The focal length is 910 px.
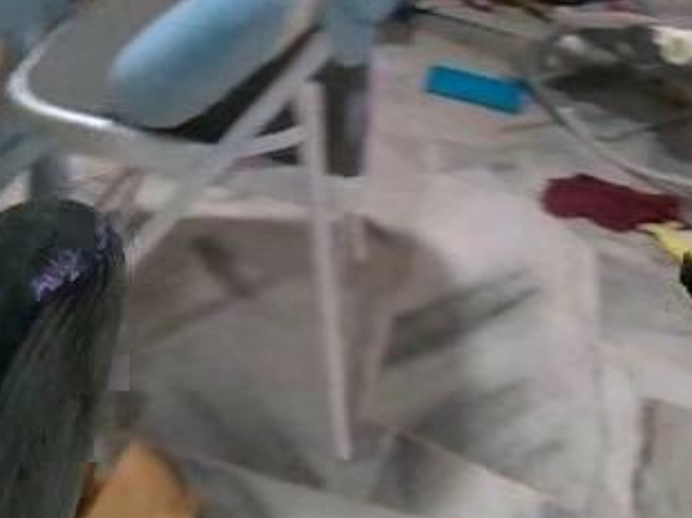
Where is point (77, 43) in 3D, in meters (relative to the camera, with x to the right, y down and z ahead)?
(-0.283, -0.227, 0.933)

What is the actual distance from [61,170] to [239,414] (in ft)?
1.244

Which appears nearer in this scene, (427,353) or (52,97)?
(52,97)

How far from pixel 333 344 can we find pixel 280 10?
385 millimetres

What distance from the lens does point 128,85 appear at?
78.3cm

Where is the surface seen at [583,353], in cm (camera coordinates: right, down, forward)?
(33.7, 13.3, 128.5)

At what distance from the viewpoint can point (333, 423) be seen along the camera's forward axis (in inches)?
40.57

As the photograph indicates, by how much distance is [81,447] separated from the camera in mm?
89

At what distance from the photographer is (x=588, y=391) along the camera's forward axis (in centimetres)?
122.6

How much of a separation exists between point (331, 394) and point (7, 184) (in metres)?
0.420

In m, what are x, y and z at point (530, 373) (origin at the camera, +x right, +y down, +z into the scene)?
(0.250, 0.154, 1.232)

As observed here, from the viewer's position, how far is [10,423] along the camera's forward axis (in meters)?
0.070

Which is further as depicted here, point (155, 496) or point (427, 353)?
point (427, 353)

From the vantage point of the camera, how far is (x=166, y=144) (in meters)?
0.828

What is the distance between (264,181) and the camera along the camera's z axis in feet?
2.819

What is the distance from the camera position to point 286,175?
2.780 ft

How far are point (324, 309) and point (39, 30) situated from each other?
1.380ft

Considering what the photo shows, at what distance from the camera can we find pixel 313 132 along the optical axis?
81.0 centimetres

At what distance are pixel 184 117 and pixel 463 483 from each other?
1.811 feet

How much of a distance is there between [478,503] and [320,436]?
198mm
